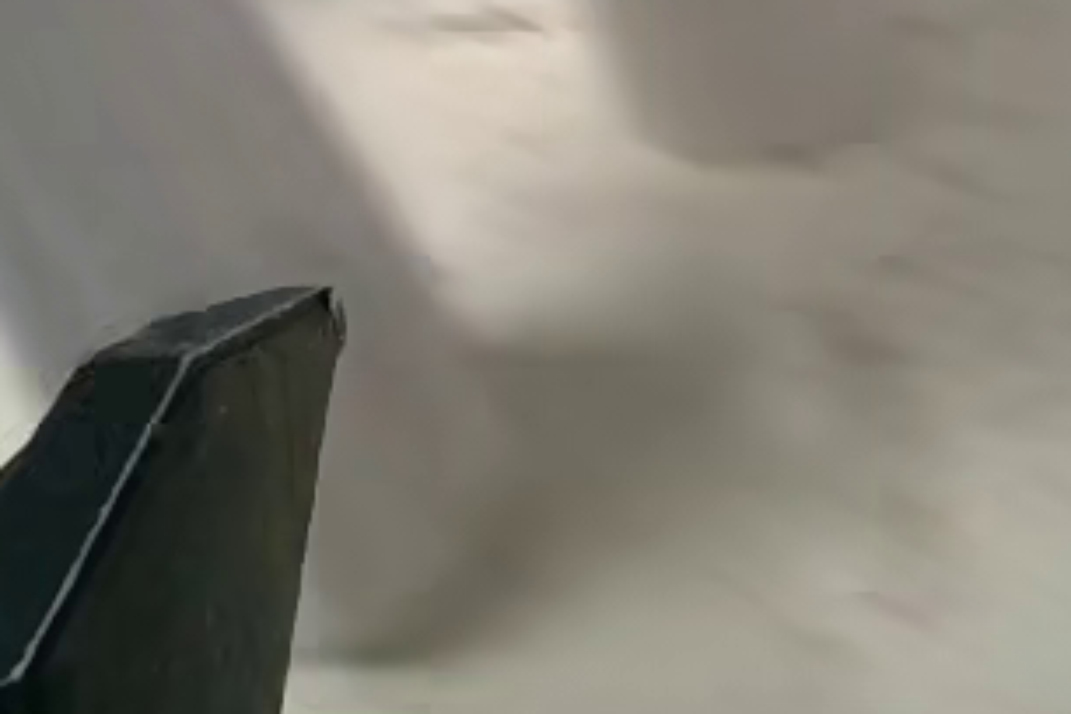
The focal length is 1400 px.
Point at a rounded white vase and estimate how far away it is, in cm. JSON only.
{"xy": [113, 145], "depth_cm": 17.9}
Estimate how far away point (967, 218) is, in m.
0.296
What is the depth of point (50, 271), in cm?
18.8
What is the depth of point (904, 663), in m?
0.228
